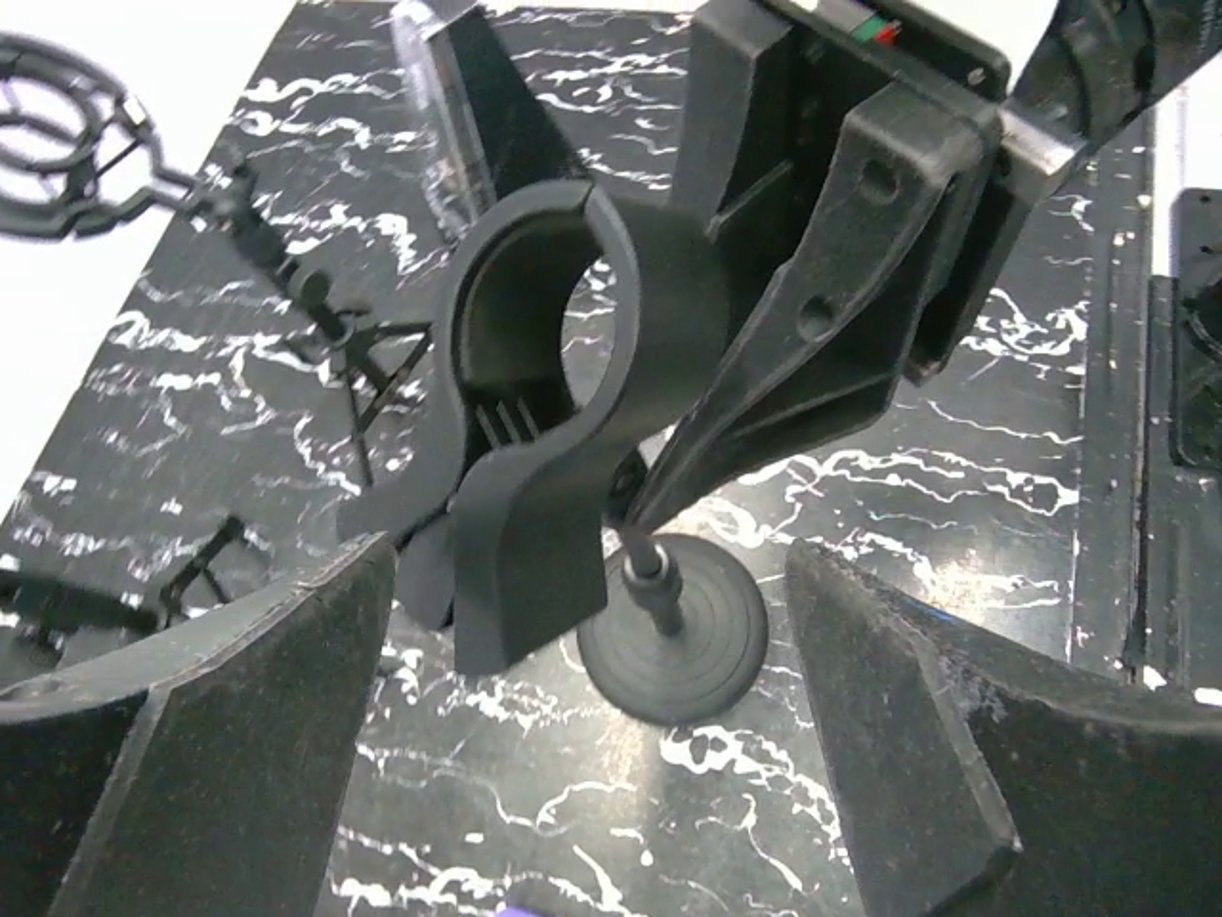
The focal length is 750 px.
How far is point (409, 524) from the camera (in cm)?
16.1
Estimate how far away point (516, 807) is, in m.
0.41
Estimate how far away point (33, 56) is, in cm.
32.0
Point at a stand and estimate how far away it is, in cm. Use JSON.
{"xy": [676, 648], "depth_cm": 43.1}
